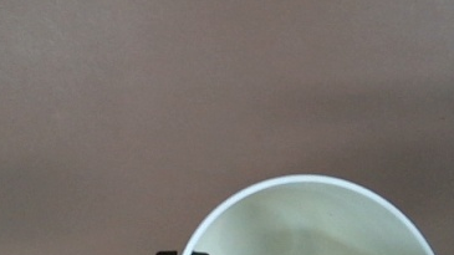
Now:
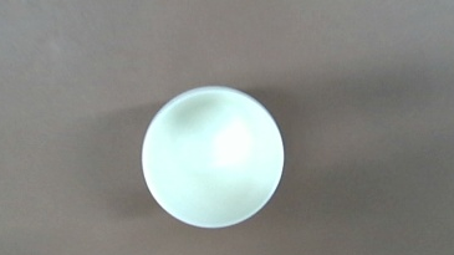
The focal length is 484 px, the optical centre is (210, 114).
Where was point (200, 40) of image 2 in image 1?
[169, 123]
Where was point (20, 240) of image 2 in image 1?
out of view
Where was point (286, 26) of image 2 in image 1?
[237, 118]
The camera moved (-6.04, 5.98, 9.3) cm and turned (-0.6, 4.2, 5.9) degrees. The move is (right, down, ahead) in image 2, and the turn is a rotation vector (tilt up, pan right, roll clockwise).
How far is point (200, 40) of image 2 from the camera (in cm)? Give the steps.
In image 1: (169, 123)
Lens distortion: small
With the camera's turn undone = (169, 123) rotated by (0.6, -4.2, -5.9) degrees = (134, 124)
Disparity in y = 124 - 40 = 84 px
Pixels from centre = 124 - 114 = 10 px
Depth = (focal length * move down - pixels from centre * move ahead) / disparity = (484 * 5.98 - 10 * 9.3) / 84 = (2894.32 - 93) / 84 = 2801.32 / 84 = 33.3 cm
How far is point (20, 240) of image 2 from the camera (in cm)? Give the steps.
In image 1: out of view, so can't triangulate
Depth by eye: about 34.0 cm
